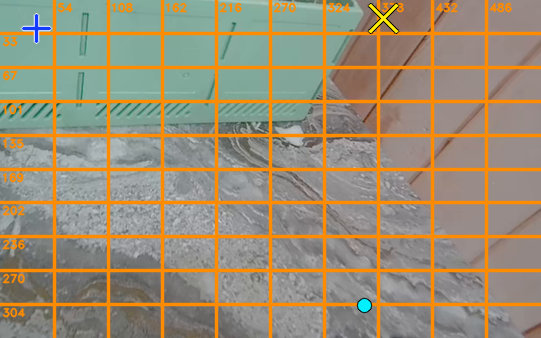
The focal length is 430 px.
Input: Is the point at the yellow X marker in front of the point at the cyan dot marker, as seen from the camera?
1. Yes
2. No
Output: 2
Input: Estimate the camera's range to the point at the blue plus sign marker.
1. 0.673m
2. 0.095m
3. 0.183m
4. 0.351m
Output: 3
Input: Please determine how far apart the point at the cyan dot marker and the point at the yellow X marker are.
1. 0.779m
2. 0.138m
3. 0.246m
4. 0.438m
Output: 3
